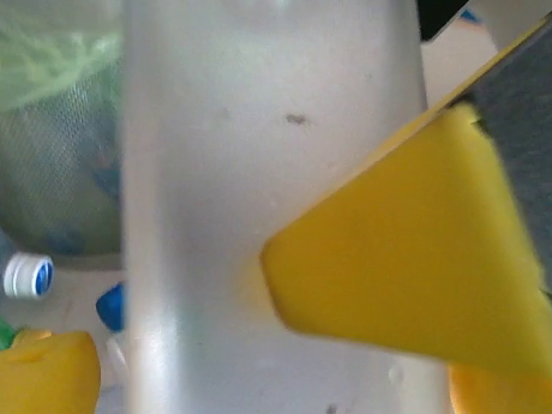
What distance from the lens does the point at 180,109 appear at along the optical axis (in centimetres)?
8.1

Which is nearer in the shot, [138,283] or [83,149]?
[138,283]

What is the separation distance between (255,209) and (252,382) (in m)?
0.03

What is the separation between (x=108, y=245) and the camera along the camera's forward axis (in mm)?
373

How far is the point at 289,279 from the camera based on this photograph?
0.07 meters

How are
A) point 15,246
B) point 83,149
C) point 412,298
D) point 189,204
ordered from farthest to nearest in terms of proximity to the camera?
1. point 15,246
2. point 83,149
3. point 189,204
4. point 412,298

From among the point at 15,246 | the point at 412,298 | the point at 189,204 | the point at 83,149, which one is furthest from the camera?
the point at 15,246

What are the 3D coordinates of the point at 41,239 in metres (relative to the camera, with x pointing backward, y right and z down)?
(-0.364, -0.183, 0.025)

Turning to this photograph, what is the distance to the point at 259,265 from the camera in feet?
0.27

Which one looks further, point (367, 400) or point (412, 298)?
point (367, 400)

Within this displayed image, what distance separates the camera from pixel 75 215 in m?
0.35

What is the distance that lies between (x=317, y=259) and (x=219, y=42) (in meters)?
0.04

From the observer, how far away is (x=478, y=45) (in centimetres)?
63.4

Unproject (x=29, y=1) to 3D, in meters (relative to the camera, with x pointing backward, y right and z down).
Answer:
(-0.230, -0.126, -0.104)

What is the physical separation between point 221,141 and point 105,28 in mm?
211

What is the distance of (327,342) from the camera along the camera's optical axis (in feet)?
0.27

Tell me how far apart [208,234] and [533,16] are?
108mm

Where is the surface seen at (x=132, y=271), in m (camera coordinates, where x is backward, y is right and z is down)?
(-0.082, -0.025, 0.011)

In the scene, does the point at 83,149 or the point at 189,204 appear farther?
the point at 83,149

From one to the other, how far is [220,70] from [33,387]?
59 millimetres

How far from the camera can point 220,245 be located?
0.08 meters

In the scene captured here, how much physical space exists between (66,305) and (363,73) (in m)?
0.34

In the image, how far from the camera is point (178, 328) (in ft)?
0.26
